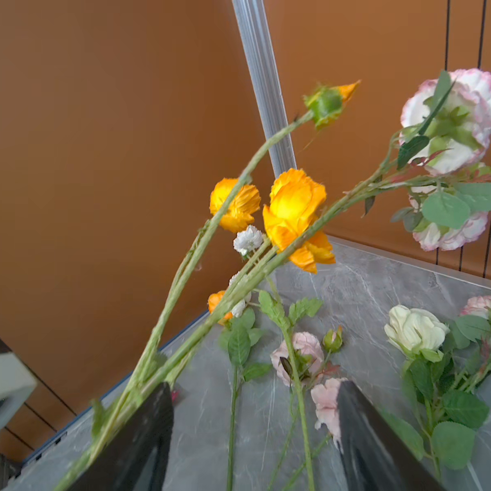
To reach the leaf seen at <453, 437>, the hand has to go right.
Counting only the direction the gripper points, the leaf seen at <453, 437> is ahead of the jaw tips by 0.100 m.
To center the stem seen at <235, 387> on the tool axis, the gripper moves 0.025 m left and 0.287 m down.
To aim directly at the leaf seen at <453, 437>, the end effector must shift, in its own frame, down.
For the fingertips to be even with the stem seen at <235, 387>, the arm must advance 0.213 m.
